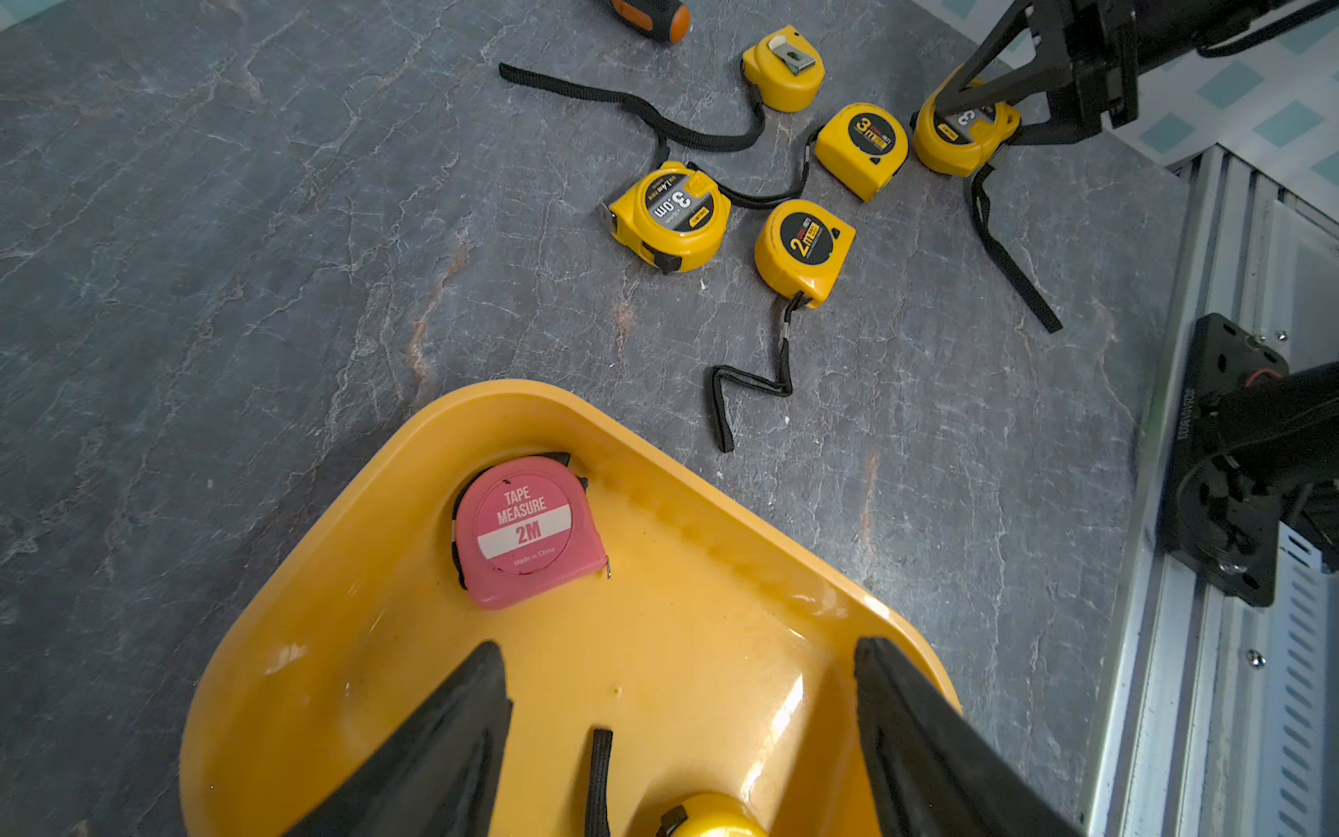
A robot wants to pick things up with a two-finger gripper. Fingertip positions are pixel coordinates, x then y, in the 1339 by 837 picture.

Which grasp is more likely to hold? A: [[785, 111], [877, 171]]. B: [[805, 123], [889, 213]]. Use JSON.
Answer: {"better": "B", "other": "finger_hits_object"}

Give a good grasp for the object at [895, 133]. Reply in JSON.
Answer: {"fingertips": [[808, 123], [902, 188]]}

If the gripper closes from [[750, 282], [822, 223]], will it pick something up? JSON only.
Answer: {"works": true}

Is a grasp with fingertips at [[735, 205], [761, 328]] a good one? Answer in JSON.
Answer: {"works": false, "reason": "slips"}

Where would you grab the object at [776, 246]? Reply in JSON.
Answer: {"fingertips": [[739, 239], [832, 311]]}

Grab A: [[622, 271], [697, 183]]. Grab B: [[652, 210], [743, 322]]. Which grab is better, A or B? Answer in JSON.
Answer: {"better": "A", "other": "finger_hits_object"}

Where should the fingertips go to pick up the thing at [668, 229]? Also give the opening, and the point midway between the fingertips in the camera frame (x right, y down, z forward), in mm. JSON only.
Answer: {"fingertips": [[591, 206], [729, 250]], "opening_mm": 90, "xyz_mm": [-9, -103, 293]}

